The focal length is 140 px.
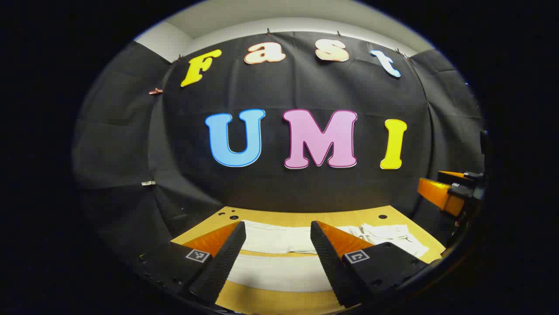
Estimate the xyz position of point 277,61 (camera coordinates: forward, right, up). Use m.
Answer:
(0.578, -0.009, 0.601)

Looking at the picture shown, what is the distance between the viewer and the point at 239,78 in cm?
63.2

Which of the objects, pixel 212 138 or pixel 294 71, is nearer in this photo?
pixel 294 71

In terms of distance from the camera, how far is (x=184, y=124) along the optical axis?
0.711 meters

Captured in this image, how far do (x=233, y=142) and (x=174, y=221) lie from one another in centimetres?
80.3

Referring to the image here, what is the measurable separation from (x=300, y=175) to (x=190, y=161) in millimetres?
680

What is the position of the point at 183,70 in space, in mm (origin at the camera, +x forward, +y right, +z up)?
(666, -745, 784)

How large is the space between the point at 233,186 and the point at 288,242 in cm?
47.3

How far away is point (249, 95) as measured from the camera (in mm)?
641

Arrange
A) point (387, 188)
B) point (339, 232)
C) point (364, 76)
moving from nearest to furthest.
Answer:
1. point (339, 232)
2. point (364, 76)
3. point (387, 188)

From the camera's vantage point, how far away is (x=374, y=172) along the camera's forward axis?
0.611 meters

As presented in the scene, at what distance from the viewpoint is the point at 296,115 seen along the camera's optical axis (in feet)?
2.028

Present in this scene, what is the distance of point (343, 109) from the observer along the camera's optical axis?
0.575 meters

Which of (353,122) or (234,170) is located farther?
(234,170)

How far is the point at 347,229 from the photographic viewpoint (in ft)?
1.714

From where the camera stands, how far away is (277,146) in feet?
2.185

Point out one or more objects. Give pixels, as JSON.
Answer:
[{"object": "table", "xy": [262, 302]}]

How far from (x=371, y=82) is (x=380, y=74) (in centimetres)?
11.3
